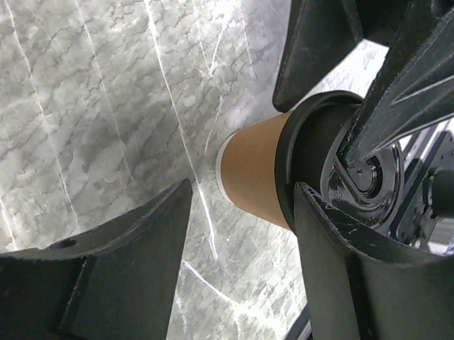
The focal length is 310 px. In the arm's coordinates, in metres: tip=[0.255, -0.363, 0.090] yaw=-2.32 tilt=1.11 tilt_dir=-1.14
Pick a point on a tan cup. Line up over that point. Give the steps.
Tan cup: at (244, 162)
Spot straight below the gripper: (176, 185)
Gap right in the picture ≈ 0.022 m
Gap up in the picture ≈ 0.015 m
Picture right, in the arm's axes = (cos(yaw), sin(yaw)) = (cos(-2.32), sin(-2.32)) = (-0.681, -0.732)
Picture up, in the arm's axes = (-sin(yaw), cos(yaw)) = (0.732, -0.681)
Move = gap right * picture right + gap up * picture up = 0.022 * (-0.681, -0.732) + 0.015 * (0.732, -0.681) = (-0.004, -0.026) m
Goal = tip + move = (0.255, -0.363) + (-0.004, -0.026) = (0.251, -0.389) m
Length of the move = sqrt((-0.004)^2 + (-0.026)^2) = 0.026 m
Lined up before moving (within 0.02 m)? 0.026 >= 0.02, so no
